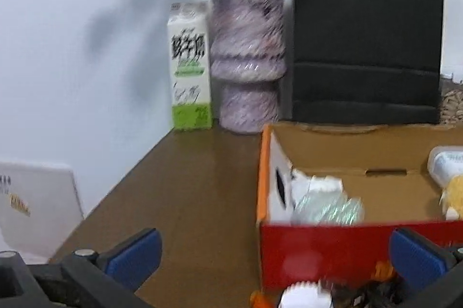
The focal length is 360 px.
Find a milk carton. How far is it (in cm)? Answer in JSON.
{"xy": [189, 66], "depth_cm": 61.6}
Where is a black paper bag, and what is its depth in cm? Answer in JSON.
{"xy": [368, 37], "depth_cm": 56.1}
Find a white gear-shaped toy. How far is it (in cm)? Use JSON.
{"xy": [306, 306], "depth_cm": 23.6}
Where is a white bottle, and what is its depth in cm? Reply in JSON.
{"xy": [455, 164], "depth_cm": 39.7}
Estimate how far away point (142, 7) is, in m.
0.683
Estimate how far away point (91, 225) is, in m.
0.353
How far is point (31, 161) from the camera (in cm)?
84.7
